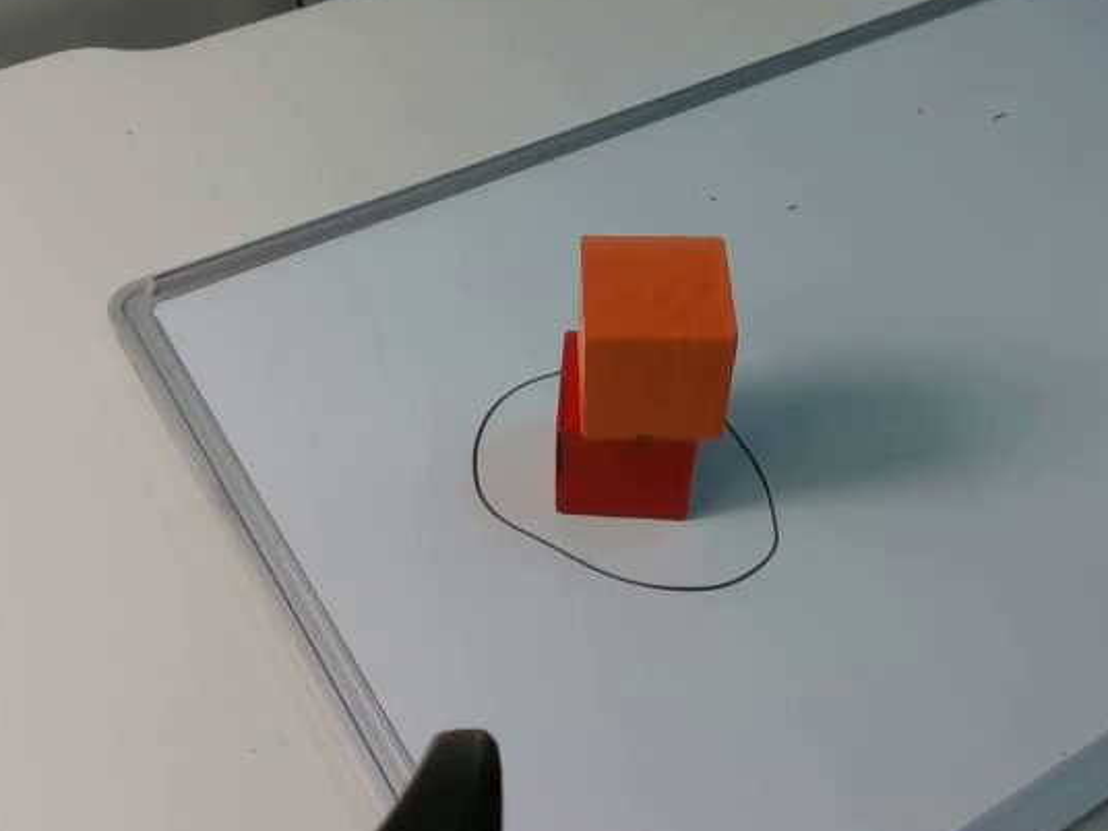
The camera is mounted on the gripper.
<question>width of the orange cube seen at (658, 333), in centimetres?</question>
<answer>about 4.9 centimetres</answer>
